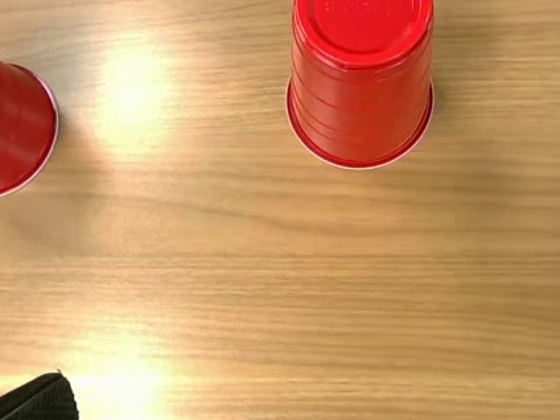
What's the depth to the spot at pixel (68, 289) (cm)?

34.1 cm

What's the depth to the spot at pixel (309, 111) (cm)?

28.8 cm

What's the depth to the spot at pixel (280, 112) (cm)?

34.1 cm

